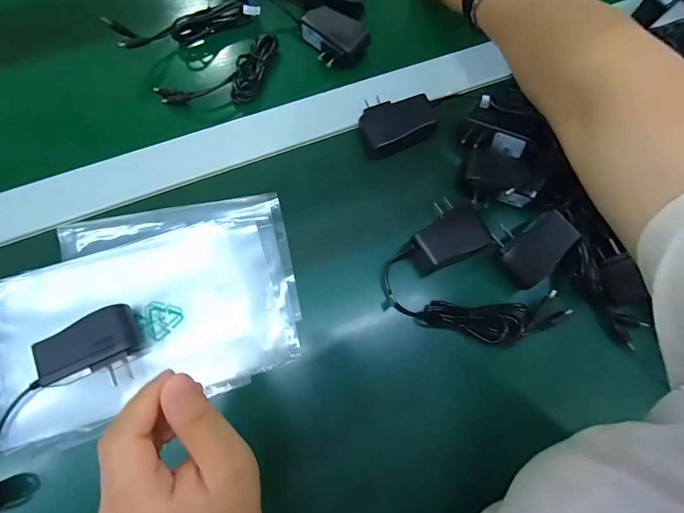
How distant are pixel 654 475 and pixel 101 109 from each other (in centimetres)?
84.3

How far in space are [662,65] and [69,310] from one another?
476 millimetres

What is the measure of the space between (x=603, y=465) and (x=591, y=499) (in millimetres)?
19

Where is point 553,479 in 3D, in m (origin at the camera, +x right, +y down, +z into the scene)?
(0.125, 0.131, 0.220)

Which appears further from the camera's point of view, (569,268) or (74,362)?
(569,268)

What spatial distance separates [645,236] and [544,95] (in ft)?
0.48

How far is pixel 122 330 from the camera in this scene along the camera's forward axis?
0.999 ft

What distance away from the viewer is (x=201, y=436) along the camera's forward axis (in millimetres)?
179

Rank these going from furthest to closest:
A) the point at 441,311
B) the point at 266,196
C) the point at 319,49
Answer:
1. the point at 319,49
2. the point at 266,196
3. the point at 441,311

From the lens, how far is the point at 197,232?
353 mm

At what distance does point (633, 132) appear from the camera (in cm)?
24.4

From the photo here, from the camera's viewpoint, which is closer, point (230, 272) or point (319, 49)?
point (230, 272)

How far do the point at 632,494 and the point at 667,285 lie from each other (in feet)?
0.34

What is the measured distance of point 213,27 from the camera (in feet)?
1.41

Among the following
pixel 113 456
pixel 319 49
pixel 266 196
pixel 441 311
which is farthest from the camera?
pixel 319 49

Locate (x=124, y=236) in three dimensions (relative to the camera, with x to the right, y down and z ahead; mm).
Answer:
(-205, -19, 352)

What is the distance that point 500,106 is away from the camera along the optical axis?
0.38m

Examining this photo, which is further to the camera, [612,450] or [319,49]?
[319,49]

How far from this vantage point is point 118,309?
0.31 metres

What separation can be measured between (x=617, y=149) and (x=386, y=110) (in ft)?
0.68

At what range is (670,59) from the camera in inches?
9.04

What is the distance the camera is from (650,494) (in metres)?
0.17

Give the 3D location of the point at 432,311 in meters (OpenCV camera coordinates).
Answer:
(0.081, 0.049, 0.336)
